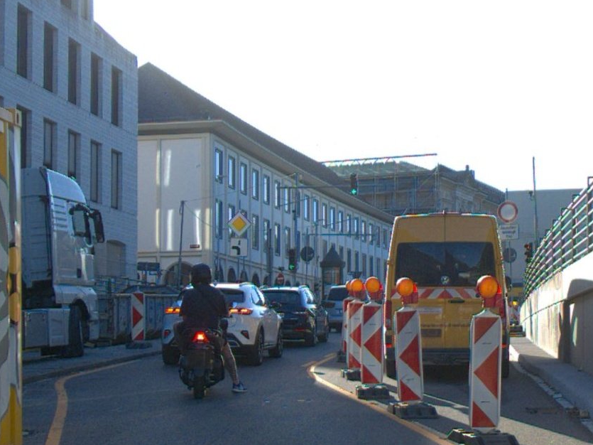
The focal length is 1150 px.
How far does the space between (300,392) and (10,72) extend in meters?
30.6

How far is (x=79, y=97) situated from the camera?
1974 inches

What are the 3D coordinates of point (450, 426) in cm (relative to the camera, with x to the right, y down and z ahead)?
(164, 207, 1207)

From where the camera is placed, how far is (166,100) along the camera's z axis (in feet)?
237

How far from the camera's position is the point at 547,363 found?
19171 millimetres

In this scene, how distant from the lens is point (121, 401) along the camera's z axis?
14.7 metres

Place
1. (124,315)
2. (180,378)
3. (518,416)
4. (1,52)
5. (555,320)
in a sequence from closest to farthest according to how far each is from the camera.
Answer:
1. (518,416)
2. (180,378)
3. (555,320)
4. (124,315)
5. (1,52)

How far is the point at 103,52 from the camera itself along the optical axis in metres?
52.7

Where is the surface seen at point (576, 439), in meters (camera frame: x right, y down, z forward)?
(2.72, 2.01, 10.93)

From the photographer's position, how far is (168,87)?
73203mm

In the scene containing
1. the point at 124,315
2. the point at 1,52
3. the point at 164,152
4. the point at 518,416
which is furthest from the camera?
the point at 164,152

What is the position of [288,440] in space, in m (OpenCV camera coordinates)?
(-0.08, 2.00, 10.99)

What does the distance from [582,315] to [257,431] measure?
8.11 m

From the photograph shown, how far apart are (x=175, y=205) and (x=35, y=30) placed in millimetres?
23805

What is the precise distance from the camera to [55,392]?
51.5 ft

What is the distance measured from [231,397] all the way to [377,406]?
218 centimetres

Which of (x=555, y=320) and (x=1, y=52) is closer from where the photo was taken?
(x=555, y=320)

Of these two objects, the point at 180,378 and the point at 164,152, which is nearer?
the point at 180,378

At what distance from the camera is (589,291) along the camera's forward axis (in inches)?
662

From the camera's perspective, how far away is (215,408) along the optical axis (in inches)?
543

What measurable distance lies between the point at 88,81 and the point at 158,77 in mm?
23553

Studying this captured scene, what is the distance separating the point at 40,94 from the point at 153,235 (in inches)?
919
